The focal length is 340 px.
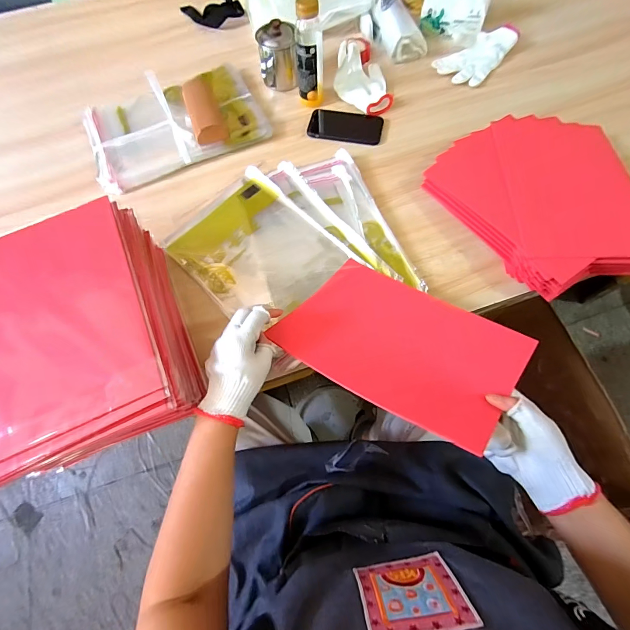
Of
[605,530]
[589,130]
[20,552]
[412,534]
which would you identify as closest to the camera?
[605,530]

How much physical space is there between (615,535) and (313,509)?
0.335m

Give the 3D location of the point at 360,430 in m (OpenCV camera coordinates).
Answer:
(0.121, 0.311, 0.909)

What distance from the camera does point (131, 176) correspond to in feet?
2.117

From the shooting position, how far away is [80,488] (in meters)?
1.163

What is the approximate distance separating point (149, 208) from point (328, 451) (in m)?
0.536

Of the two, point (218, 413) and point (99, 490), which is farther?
point (99, 490)

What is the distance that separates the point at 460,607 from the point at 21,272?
0.578 meters

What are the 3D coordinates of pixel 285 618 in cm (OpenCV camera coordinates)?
(-2.2, 22.9, 25.6)

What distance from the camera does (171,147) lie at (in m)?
0.680

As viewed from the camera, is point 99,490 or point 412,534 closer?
point 412,534

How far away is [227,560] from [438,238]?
54.8 cm

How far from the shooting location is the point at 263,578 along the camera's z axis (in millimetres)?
435

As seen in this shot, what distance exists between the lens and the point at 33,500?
1146 millimetres

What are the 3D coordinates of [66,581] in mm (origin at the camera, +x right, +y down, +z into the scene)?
(-780, 837, 1063)

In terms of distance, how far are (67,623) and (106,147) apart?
1347 mm

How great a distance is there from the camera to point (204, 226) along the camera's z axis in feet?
2.018

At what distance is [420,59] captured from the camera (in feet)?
2.476

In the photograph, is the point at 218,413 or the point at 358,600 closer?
the point at 358,600

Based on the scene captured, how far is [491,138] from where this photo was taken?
60.7 centimetres

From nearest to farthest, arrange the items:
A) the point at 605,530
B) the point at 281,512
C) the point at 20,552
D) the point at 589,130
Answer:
the point at 605,530, the point at 281,512, the point at 589,130, the point at 20,552

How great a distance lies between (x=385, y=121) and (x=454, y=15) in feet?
1.021

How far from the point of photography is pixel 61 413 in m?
0.360
